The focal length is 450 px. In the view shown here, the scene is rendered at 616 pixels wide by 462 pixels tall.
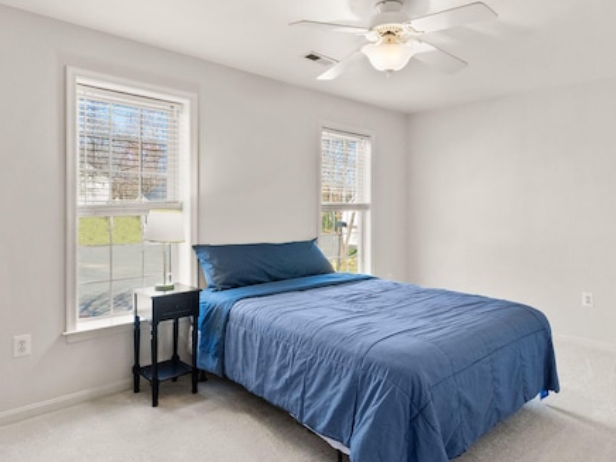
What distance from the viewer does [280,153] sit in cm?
413

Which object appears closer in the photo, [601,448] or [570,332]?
[601,448]

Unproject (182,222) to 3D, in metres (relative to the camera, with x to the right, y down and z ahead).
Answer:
(-0.95, -0.07, 3.47)

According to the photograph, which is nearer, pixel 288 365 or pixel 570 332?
pixel 288 365

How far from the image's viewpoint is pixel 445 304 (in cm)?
290

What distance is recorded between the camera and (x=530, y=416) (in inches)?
109

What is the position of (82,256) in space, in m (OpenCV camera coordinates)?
(-1.53, 0.17, 3.11)

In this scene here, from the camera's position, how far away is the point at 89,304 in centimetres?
317

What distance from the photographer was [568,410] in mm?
2831

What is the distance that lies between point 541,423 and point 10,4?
3981 millimetres

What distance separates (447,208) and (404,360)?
3.47m

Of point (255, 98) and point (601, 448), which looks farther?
point (255, 98)

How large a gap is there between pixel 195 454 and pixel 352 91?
11.2 ft

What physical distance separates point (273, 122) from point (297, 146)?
35cm

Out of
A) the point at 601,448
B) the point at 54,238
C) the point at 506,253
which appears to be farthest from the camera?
the point at 506,253

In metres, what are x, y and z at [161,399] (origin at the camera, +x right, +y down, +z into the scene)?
(-0.96, 1.11, 3.04)

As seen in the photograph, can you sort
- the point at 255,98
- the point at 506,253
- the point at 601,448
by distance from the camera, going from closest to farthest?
the point at 601,448 < the point at 255,98 < the point at 506,253

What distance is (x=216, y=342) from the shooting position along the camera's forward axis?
9.91ft

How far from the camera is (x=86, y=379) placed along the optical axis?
303 cm

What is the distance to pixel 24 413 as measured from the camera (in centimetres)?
276

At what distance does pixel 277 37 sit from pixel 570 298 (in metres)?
3.52

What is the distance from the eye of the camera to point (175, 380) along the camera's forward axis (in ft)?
10.9

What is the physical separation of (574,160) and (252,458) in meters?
3.77
